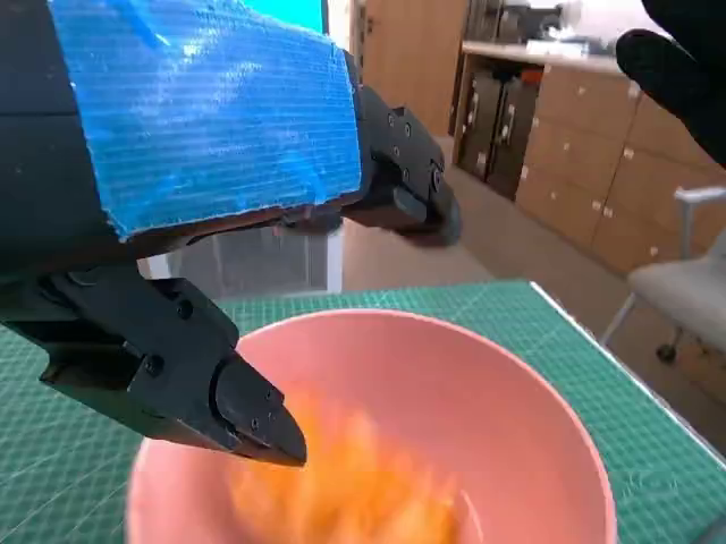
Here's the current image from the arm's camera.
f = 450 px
Distance from camera to pixel (558, 51) minus distance to pixel (479, 516): what is it (centimetres)? Answer: About 218 cm.
Distance from camera to pixel (609, 210) minus distance to pixel (478, 289): what is it (centimetres)? Answer: About 152 cm.
Distance from camera to pixel (491, 74) minus distance to pixel (445, 257): what is it (centimetres)? Answer: About 87 cm.
Compute the depth of pixel (457, 479) in camera coordinates. I need it in centimetres. Answer: About 25 cm.
What distance separates pixel (609, 210) from pixel (445, 257) (centimetres)? Answer: About 77 cm.
